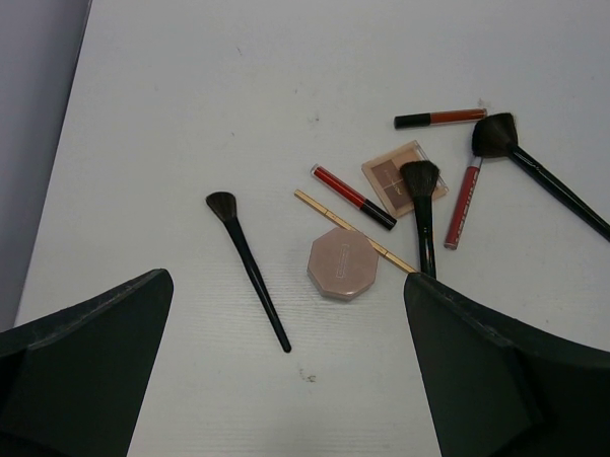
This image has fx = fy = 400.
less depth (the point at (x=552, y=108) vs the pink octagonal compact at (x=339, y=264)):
the pink octagonal compact at (x=339, y=264)
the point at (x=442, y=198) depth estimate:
0.415 m
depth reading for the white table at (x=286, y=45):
0.476 m
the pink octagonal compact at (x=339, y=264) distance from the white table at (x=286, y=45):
0.283 m
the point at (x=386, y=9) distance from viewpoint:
0.493 m
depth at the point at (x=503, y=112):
0.441 m
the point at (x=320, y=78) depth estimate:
0.461 m
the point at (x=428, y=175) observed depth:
0.399 m
